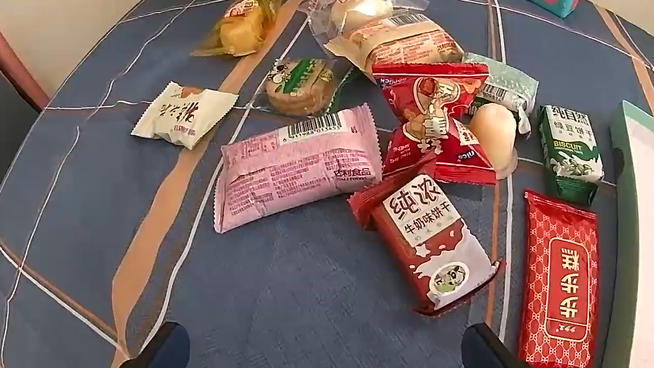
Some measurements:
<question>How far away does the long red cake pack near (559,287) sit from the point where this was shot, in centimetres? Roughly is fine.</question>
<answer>14</answer>
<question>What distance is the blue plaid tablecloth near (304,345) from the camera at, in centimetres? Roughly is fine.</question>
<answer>17</answer>
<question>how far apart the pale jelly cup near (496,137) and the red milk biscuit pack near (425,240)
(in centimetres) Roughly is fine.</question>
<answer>8</answer>
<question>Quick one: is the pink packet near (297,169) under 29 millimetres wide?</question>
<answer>no</answer>
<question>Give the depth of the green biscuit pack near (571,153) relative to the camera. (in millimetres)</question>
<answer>159</answer>
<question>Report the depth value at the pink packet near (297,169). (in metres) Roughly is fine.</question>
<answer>0.18</answer>
